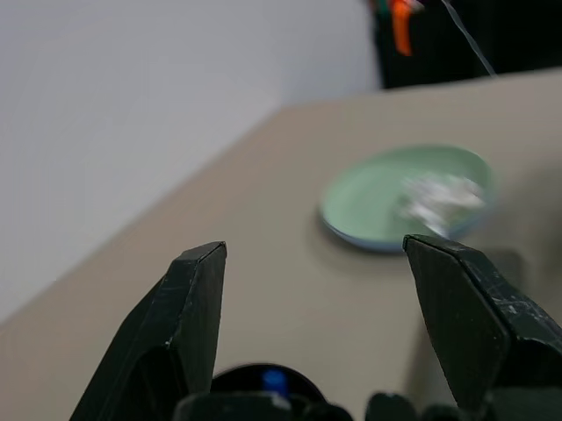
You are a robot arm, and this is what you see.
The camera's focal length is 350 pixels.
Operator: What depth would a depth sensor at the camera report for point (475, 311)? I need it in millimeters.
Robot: 68 mm
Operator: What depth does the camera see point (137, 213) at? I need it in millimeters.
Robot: 644 mm
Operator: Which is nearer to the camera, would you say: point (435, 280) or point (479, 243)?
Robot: Point (435, 280)
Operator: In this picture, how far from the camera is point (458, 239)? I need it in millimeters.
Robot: 345 mm
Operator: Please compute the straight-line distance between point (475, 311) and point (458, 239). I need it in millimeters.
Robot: 310 mm
